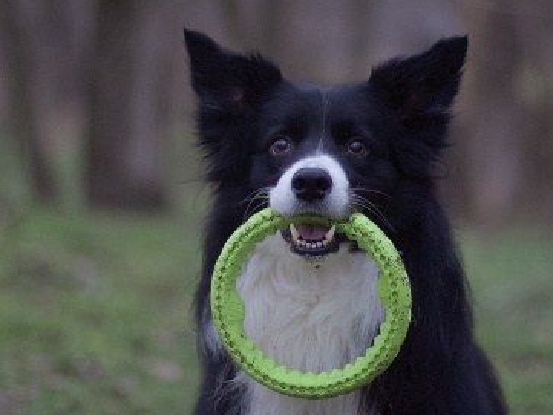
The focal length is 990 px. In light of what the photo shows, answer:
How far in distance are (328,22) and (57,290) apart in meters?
26.2

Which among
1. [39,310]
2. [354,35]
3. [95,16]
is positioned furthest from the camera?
[354,35]

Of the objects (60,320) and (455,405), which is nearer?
(455,405)

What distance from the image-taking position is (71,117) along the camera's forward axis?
100 feet

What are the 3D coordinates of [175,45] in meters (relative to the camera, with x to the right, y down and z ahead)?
(-2.25, -3.63, 22.14)

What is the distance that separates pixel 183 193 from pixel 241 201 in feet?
53.5

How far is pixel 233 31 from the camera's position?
13500 mm

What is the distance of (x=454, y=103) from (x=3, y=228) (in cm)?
756

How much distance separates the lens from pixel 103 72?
13852mm

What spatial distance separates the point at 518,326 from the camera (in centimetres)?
921

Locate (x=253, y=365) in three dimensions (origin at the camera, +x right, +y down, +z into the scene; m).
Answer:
(-0.09, 0.60, 3.77)

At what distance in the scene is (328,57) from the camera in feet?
106

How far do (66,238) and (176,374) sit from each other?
11.9ft

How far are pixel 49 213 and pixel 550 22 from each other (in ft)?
29.8

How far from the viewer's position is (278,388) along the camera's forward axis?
374 cm

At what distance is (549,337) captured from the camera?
864cm

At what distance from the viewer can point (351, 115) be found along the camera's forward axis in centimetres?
409

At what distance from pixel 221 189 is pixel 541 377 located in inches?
165

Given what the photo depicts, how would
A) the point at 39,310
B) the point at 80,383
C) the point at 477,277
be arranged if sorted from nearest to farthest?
the point at 80,383 → the point at 39,310 → the point at 477,277

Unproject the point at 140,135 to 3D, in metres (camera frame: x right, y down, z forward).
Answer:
(-1.91, -1.01, 14.02)

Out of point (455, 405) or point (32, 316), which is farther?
point (32, 316)

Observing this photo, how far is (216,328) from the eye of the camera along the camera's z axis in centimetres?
387
